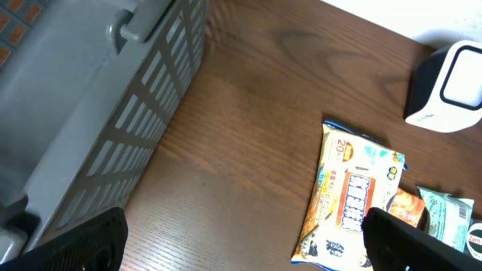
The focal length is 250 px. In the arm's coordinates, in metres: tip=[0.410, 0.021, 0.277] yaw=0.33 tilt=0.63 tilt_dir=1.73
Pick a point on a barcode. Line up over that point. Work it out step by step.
Barcode: at (462, 210)
Where the gripper would land: (219, 188)
Gap right in the picture ≈ 0.369 m
Gap up in the picture ≈ -0.032 m
Picture right, in the arm's axes = (cos(yaw), sin(yaw)) = (cos(0.33), sin(0.33)) = (0.946, 0.324)
Picture up, in the arm's axes = (-sin(yaw), cos(yaw)) = (-0.324, 0.946)
Move = gap right × picture right + gap up × picture up = 0.369 × (0.946, 0.324) + (-0.032) × (-0.324, 0.946) = (0.359, 0.089) m
Goal = tip + move = (0.410, 0.021) + (0.359, 0.089) = (0.769, 0.110) m
Distance to move = √(0.359² + 0.089²) = 0.370 m
Lined up before the move (within 0.02 m)? 0.370 ≥ 0.02, so no
